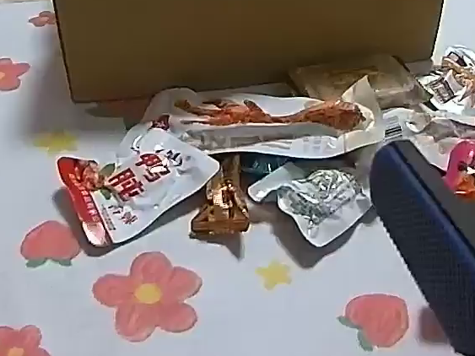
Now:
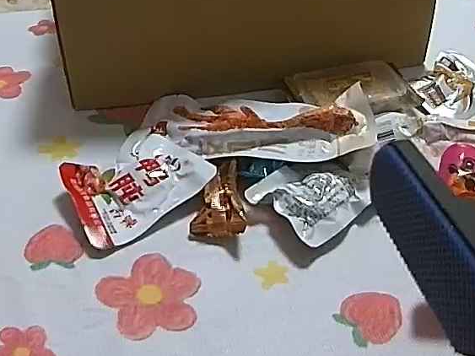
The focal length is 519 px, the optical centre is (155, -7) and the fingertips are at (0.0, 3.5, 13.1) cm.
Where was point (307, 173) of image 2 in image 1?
[312, 170]
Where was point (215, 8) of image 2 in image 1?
out of view
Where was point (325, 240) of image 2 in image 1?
[330, 239]
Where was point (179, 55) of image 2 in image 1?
[181, 47]
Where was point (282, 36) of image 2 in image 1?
[287, 28]
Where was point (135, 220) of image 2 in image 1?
[135, 216]
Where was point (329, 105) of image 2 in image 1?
[335, 99]
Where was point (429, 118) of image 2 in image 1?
[437, 114]
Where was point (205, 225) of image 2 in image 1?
[207, 223]
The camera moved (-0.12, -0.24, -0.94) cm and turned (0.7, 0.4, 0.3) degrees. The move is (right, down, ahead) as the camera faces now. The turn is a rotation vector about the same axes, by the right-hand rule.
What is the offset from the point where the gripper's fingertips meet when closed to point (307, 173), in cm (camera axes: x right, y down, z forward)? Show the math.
In image 1: (312, 170)
Lens distortion: too large to triangulate
Depth: about 29.4 cm
Right of the camera: about 9.3 cm
Down from the camera: about 11.0 cm
From the fingertips = (right, down, depth) - fingertips = (9.3, 11.0, 29.4) - (0.0, 3.5, 13.1) = (9.3, 7.5, 16.3) cm
Would closing now pinch that exact spot? no
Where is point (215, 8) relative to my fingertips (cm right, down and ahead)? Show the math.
In image 1: out of view, so can't triangulate
Depth: about 36.8 cm
Right of the camera = (x - centre x) * depth / focal length = (215 - 155) * 36.8 / 519 = 4.3 cm
Down from the camera = (y - centre y) * depth / focal length = (8 - (-7)) * 36.8 / 519 = 1.1 cm
From the fingertips = (right, down, depth) - fingertips = (4.3, 1.1, 36.8) - (0.0, 3.5, 13.1) = (4.3, -2.4, 23.7) cm
Would closing now pinch that exact spot? no
